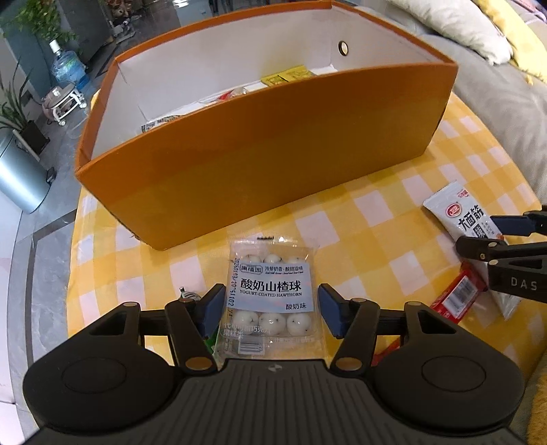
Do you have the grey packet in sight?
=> yep
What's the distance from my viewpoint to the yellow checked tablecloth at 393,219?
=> approximately 8 inches
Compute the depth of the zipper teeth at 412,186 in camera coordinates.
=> The camera can't see the zipper teeth from here.
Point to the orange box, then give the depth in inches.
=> 260,164, 7 inches
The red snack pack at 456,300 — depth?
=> approximately 6 inches
